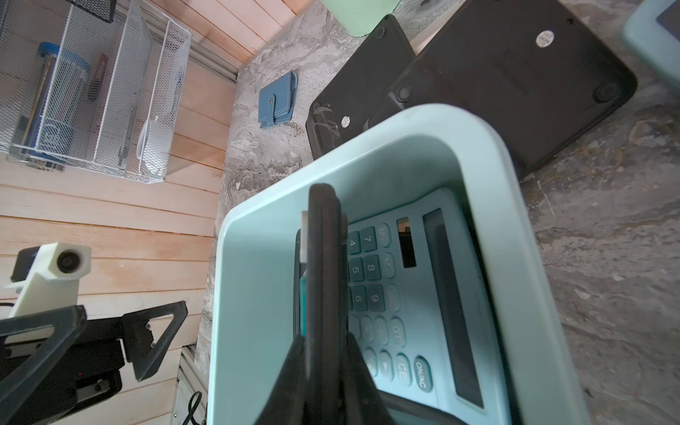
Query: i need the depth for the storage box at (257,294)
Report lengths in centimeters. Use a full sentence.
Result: From the lens, the storage box at (257,294) is about 22.0 cm away.
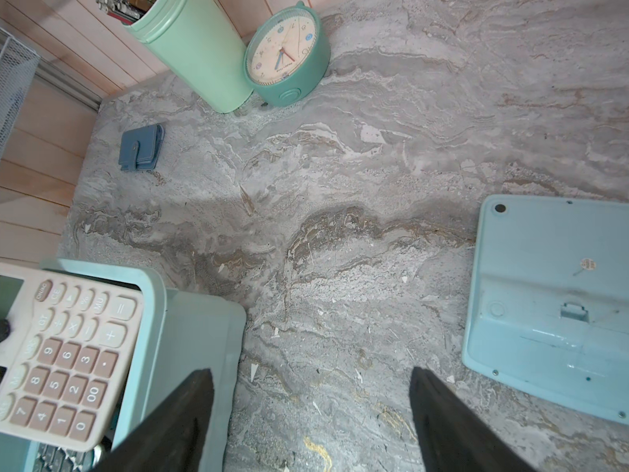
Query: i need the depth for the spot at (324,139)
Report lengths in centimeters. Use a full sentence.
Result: From the lens, the spot at (324,139) is about 34.5 cm away.
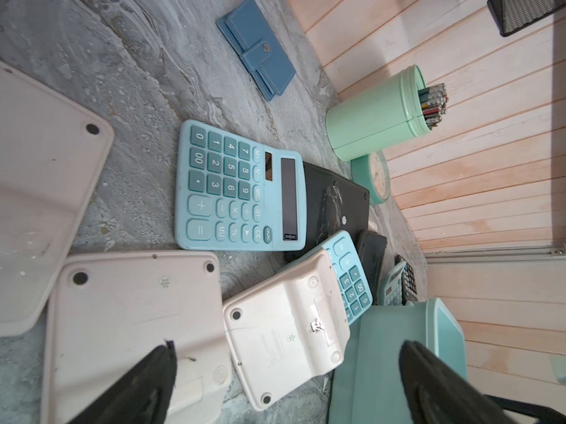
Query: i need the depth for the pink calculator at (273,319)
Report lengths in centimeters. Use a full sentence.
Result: From the lens, the pink calculator at (273,319) is about 24.1 cm away.
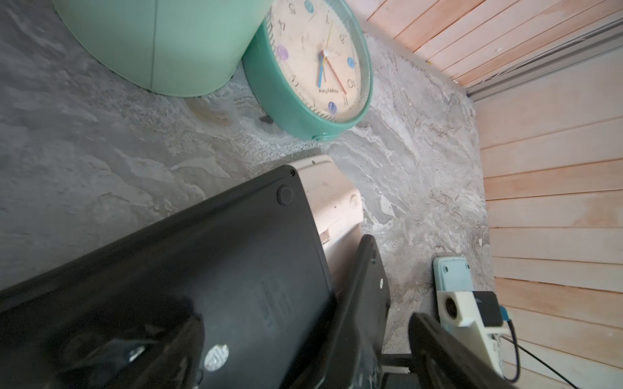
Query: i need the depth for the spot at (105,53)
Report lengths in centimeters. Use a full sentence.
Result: From the lens, the spot at (105,53) is about 11.2 cm away.
